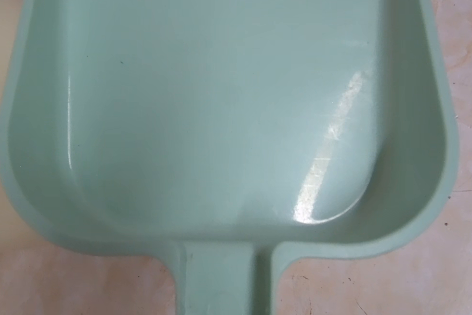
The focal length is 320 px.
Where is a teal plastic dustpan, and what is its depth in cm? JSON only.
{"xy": [228, 131], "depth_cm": 12.5}
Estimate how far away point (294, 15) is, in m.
0.130
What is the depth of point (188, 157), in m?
0.123
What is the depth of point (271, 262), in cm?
7.9
